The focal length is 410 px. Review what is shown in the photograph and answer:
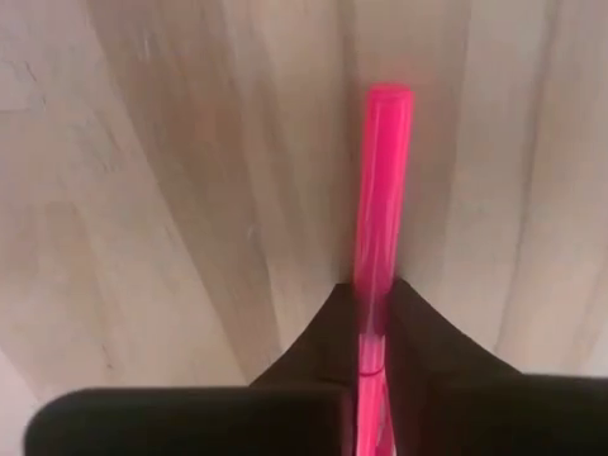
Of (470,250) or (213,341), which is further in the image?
(213,341)

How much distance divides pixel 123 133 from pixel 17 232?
0.146 ft

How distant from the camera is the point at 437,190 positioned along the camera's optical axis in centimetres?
9.3

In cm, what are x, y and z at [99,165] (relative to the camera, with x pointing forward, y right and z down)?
(9.7, -4.7, -1.5)

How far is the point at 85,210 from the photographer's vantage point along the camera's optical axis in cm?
10.4

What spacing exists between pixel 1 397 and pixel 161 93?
0.13 m

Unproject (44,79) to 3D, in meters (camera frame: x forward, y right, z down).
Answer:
(0.088, -0.054, -0.031)

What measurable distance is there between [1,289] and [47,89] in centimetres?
6.6

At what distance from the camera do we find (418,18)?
7.5 centimetres

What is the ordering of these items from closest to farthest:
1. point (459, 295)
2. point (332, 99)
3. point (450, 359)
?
1. point (450, 359)
2. point (332, 99)
3. point (459, 295)

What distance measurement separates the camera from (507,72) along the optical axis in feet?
0.26

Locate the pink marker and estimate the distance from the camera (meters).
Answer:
(380, 215), 0.091 meters

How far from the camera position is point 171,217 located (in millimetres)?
103

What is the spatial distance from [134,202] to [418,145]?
0.224 feet

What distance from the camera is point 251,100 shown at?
0.09 metres

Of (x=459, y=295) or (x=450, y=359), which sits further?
(x=459, y=295)

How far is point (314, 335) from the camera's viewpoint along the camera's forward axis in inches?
2.88

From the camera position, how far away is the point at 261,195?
0.10 m
